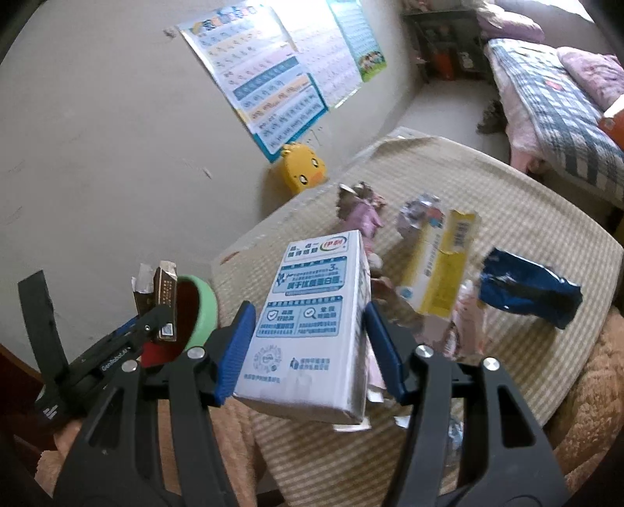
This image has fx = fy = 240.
The distance from the bin near 201,312 to the yellow duck toy near 302,173 is 22.6 inches.
The bin near 201,312 sits 13.1 inches from the camera.
The segment joining the pack near 164,300 and the pink wrapper near 365,218 has a length of 8.7 inches.
The spot at 241,230 and the yellow carton near 445,265 differ in depth, and the closer of them is the yellow carton near 445,265.
